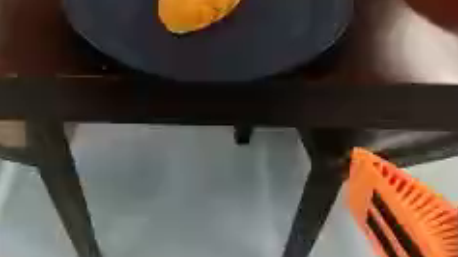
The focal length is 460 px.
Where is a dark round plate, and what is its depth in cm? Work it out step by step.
Pixel: (292, 14)
Edges: (64, 5), (350, 5)
Apparent size = 350 - 64 = 286 px
Real size ≈ 23.0 cm
Distance from the camera = focal length * real size / apparent size = 460 * 23.0 / 286 = 37.0 cm
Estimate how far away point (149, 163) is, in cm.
110.0
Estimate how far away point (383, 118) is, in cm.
35.0
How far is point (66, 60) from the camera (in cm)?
34.5
